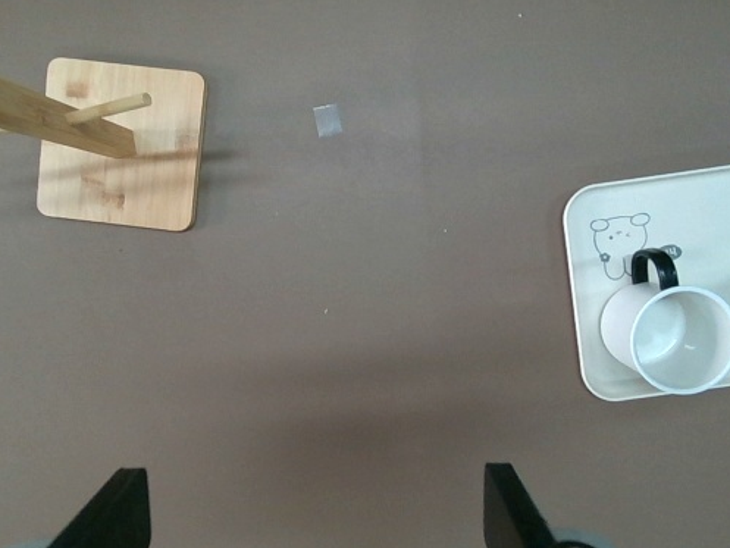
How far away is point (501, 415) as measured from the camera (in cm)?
58.8

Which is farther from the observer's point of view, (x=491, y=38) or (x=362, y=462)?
(x=362, y=462)

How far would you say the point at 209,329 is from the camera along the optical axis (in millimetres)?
586

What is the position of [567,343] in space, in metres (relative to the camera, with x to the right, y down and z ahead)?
(0.206, 0.070, 0.581)

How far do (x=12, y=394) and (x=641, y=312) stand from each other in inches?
24.90

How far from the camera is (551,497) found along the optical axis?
1.947 feet

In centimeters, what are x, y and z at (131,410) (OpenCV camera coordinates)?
(-24.5, 14.4, 59.5)

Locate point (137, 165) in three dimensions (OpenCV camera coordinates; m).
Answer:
(-0.231, -0.110, 0.570)

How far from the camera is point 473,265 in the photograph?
576 mm

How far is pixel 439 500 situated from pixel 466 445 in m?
0.064

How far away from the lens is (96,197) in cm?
57.3

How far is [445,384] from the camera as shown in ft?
1.923

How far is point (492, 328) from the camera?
1.906 feet

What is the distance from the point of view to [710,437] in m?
0.586

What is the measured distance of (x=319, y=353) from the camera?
586 mm

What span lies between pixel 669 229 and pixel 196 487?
1.814ft

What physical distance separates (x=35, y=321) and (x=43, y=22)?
0.307 m

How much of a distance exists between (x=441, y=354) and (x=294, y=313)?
15.6cm

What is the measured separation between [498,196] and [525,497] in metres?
0.468
